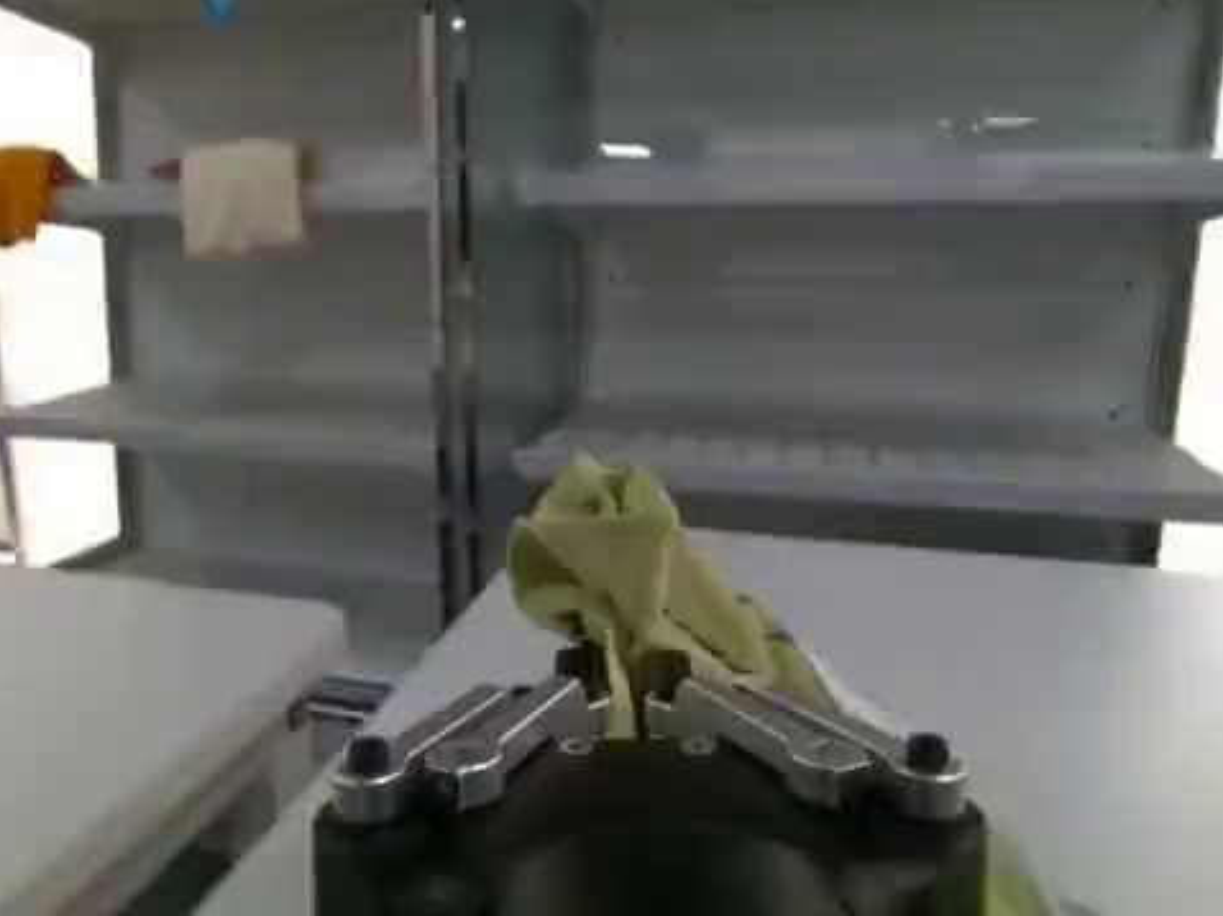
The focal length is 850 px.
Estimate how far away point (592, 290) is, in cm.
143.7
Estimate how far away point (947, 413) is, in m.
1.33
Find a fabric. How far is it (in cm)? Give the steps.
Pixel: (241, 175)
Endpoints: (238, 142), (245, 252)
Span in the image = √((245 - 238)² + (252 - 142)²) = 110 px
Physical span ≈ 15.0 cm
Distance from the camera = focal length × physical span / span in the image = 850 × 15.0 / 110 = 115.9 cm
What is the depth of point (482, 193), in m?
1.03
